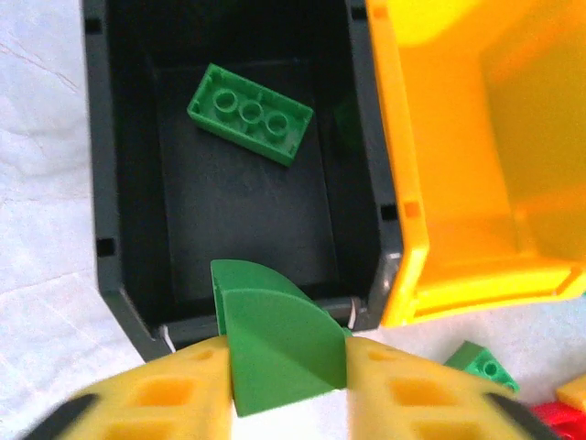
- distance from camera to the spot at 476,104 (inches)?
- 9.5in
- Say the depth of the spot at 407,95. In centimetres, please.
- 23.7cm
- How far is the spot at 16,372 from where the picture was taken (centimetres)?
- 19.7cm
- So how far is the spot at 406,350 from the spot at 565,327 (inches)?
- 4.4in
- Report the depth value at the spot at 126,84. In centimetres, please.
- 16.9cm
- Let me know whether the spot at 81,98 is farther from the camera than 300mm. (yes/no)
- no
